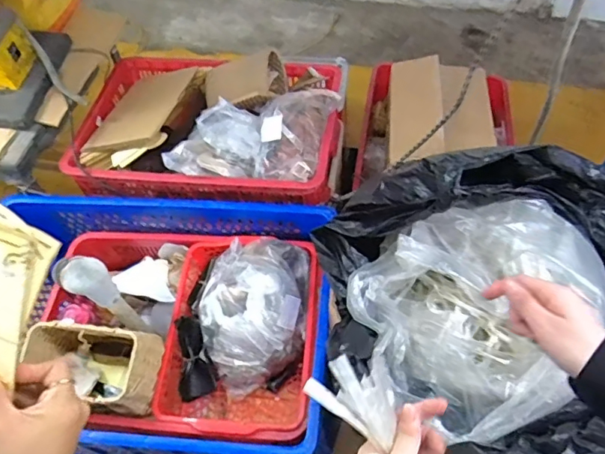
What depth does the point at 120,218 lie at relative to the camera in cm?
118.7

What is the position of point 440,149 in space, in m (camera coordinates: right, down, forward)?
(0.310, -0.174, 1.165)

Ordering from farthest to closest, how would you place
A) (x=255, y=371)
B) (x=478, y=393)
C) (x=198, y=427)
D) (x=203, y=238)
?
(x=203, y=238) → (x=255, y=371) → (x=198, y=427) → (x=478, y=393)

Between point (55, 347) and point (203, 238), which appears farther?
point (203, 238)

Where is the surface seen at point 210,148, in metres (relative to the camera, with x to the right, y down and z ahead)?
(-0.199, -0.168, 1.114)

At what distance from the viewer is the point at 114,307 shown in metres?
0.99

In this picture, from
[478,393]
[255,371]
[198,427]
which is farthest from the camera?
[255,371]

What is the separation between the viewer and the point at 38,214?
116.2 centimetres

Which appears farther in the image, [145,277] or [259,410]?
[145,277]

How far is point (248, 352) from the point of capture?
41.44 inches

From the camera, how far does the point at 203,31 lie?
2.32 metres

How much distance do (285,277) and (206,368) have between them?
10.16 inches

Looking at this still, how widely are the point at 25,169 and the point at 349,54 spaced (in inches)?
67.63

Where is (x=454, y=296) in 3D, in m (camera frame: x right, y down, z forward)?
(0.235, 0.108, 0.805)

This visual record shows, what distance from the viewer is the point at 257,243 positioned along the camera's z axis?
111.5 centimetres

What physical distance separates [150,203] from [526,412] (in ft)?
2.69

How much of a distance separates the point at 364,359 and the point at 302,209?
0.44 meters

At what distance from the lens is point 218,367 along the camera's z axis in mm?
1082

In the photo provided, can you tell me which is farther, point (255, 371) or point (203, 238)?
point (203, 238)

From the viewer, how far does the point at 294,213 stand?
43.26 inches

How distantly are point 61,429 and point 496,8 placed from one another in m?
2.77

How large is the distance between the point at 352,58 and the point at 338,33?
0.19 metres

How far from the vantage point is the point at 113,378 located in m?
1.10
